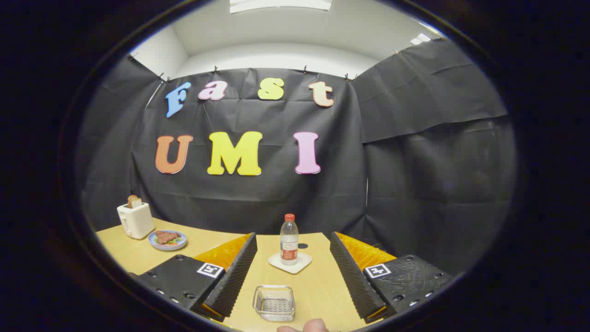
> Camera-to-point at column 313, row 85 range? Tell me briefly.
Around 1019 millimeters.
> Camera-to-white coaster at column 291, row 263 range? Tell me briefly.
Around 407 millimeters.
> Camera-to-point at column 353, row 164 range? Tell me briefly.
Around 1000 millimeters.
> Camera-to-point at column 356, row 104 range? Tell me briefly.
Around 1058 millimeters.
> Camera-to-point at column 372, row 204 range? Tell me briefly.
Around 920 millimeters.
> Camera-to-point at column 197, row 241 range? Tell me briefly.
Around 477 millimeters.
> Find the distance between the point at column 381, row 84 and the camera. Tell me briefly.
Looks like 798 millimeters.
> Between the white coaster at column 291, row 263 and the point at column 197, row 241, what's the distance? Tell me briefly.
About 449 millimeters apart.
